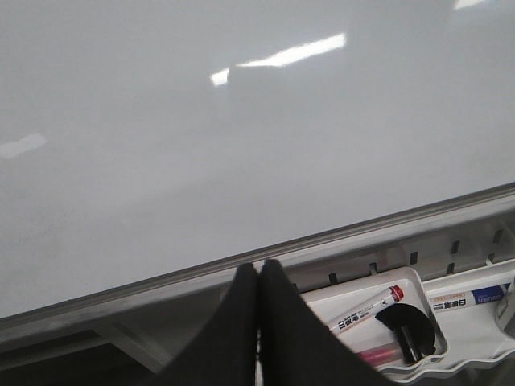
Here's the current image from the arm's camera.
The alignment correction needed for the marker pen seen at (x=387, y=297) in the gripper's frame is 0.129 meters right and 0.174 meters down.
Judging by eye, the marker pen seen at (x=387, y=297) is 0.395 meters from the camera.
